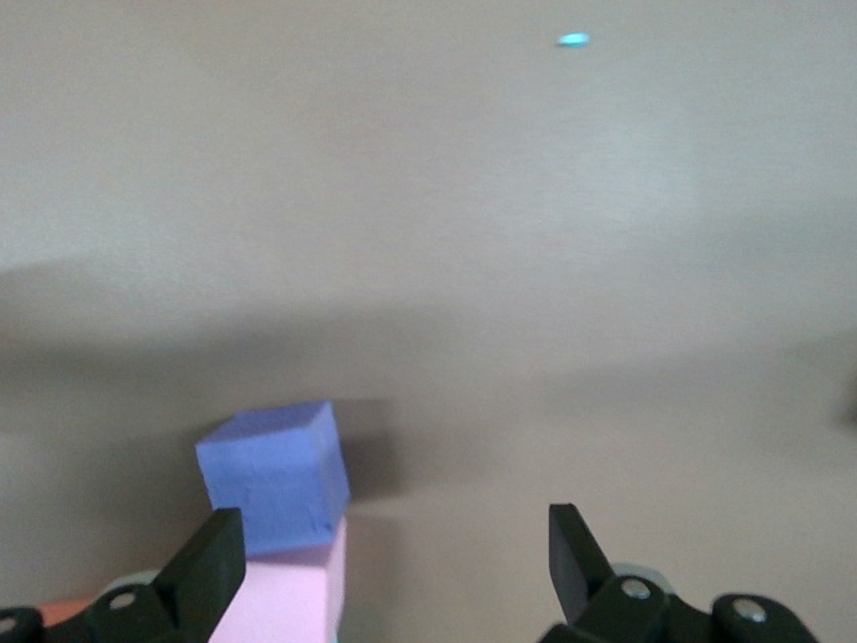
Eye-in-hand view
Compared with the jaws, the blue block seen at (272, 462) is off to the left.
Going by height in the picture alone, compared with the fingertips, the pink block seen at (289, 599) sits lower.
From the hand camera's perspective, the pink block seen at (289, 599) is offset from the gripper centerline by 9.4 cm down.
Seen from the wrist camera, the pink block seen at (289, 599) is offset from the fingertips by 6.1 cm left.
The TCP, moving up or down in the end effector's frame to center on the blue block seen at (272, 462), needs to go 2.0 cm down.
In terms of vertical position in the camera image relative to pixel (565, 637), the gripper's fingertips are further up.
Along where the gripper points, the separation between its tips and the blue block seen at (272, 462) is 9.2 cm.
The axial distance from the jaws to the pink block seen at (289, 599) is 9.2 cm.
